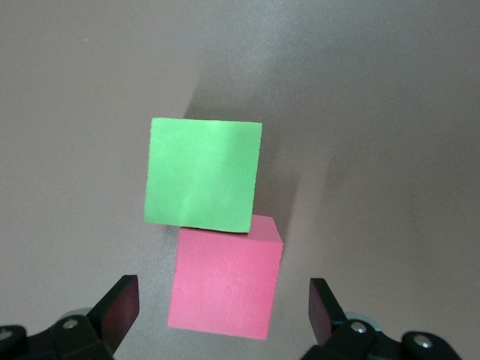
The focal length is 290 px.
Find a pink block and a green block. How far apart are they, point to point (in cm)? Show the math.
Pink block: at (226, 270), depth ≈ 16.5 cm
Green block: at (202, 160), depth ≈ 15.8 cm
Gap across the image ≈ 6.3 cm
Depth gap = 16.5 - 15.8 = 0.7 cm
Straight-line distance = sqrt(gap across the image^2 + depth gap^2) = sqrt(6.3^2 + 0.7^2) = 6.3 cm
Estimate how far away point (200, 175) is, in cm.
15.9
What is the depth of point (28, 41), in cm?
20.7
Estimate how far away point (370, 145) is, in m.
0.214
